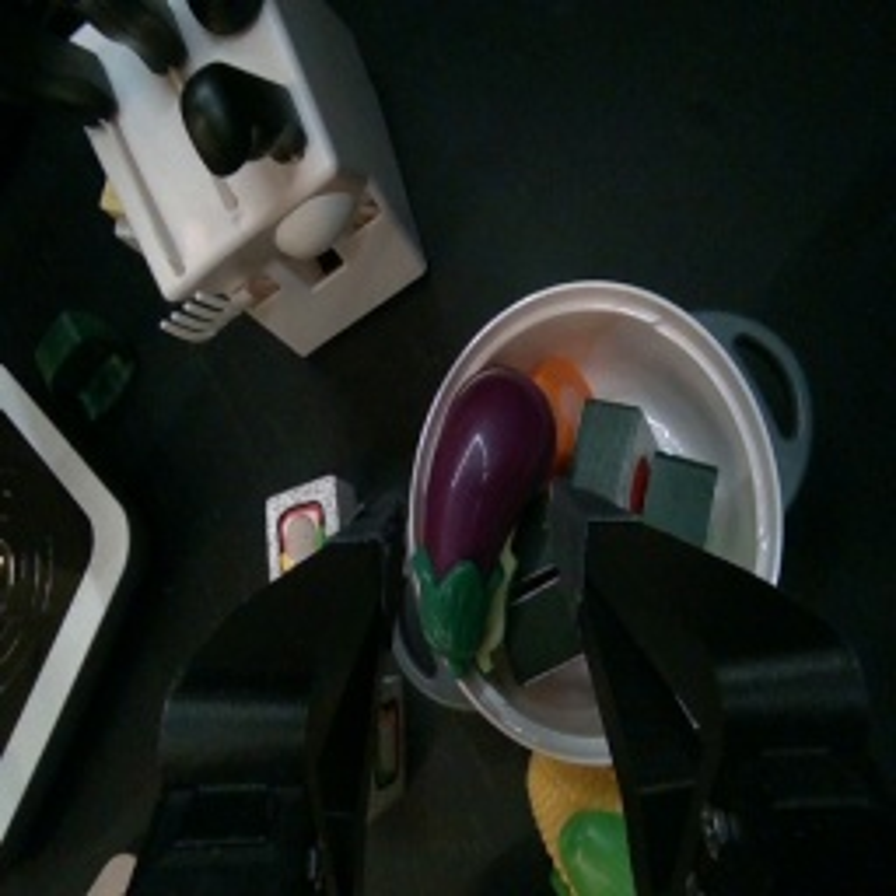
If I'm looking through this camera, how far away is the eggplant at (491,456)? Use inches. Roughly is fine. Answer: Looks like 7 inches.
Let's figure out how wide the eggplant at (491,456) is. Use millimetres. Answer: 29 millimetres
